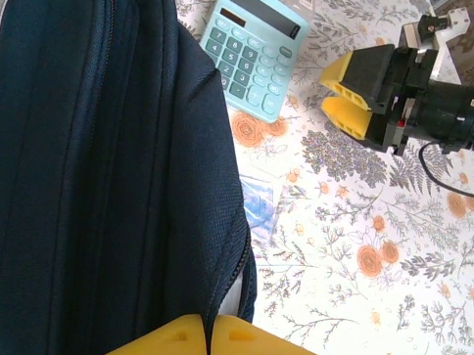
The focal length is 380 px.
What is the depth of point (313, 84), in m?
0.511
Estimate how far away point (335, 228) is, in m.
0.457
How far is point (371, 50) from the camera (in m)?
0.357
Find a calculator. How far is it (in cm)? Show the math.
Position in the image: (255, 48)
Edges: (205, 29), (292, 67)
Apparent span = √((292 − 205)² + (67 − 29)²) = 95 px
Physical span ≈ 11.7 cm
Depth = focal length × physical span ÷ apparent span = 380 × 11.7 ÷ 95 = 46.8 cm
